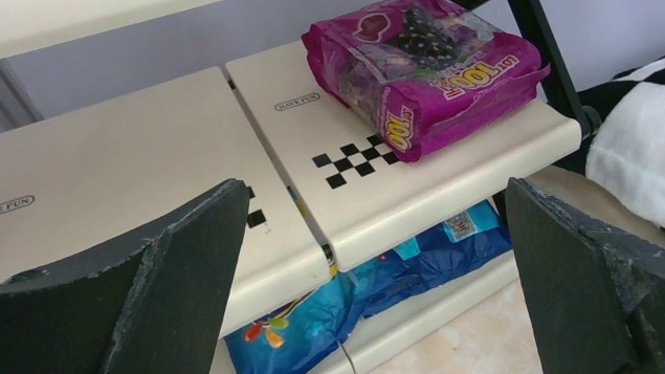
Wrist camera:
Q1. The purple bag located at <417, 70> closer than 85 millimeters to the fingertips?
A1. No.

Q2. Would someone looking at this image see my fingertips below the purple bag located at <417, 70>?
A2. Yes.

